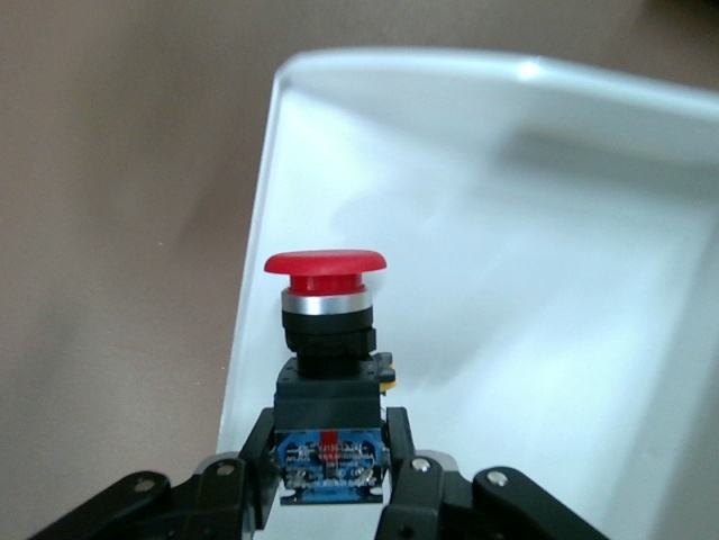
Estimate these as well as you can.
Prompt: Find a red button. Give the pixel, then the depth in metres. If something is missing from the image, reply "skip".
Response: (326,266), 0.140 m

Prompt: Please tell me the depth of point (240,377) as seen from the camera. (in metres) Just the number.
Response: 0.256

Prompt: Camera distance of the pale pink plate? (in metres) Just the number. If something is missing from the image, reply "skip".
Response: skip

